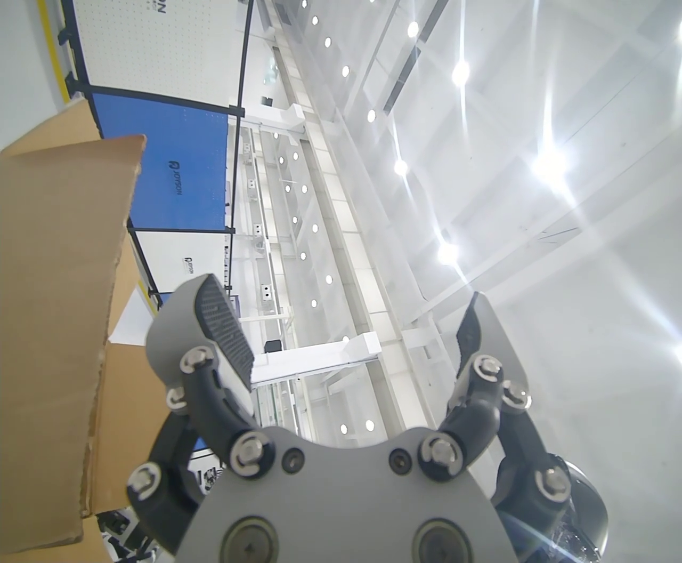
Operator: Now find how far the surface at x=138, y=316 is from the surface at x=574, y=298.
Robot: Approx. 5.82 meters.
Operator: distance from camera to the surface at x=615, y=231?
Robot: Approx. 2.96 meters.
Operator: What is the depth value of the surface at x=122, y=212?
Robot: Approx. 0.14 meters.
Operator: So is the surface at x=574, y=298 further from the camera than 7 meters, would you say?
Robot: No.
